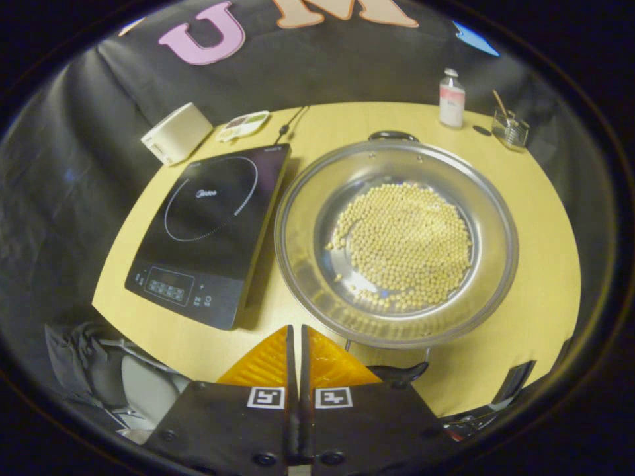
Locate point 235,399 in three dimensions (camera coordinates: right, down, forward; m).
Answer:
(-0.028, 0.067, 0.051)

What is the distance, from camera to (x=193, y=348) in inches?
9.05

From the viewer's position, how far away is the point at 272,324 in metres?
0.240

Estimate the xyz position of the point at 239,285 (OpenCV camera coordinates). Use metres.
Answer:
(-0.087, 0.060, 0.220)

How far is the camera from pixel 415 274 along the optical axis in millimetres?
232

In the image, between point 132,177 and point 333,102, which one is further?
point 132,177

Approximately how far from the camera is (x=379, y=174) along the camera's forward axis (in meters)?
0.276

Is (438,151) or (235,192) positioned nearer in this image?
(438,151)

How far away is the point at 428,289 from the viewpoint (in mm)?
218

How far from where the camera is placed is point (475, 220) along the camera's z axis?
225mm

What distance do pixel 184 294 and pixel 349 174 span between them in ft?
0.919

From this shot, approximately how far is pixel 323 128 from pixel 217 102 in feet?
1.301

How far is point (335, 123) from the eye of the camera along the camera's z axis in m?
0.464

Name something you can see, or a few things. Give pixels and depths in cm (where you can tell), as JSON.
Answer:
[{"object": "white toaster", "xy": [176, 132], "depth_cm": 42.3}, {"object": "glass jar", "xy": [508, 129]}, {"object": "small divided dish", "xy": [242, 124], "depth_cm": 51.8}, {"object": "wooden table", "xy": [540, 219]}, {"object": "black induction cooktop", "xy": [209, 231], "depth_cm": 26.3}, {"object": "bottle", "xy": [452, 99]}]

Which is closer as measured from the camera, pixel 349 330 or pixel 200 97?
pixel 349 330

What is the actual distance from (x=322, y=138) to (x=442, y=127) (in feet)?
1.009

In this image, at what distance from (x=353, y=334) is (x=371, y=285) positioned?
8.1 cm

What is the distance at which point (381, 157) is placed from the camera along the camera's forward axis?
0.856 ft
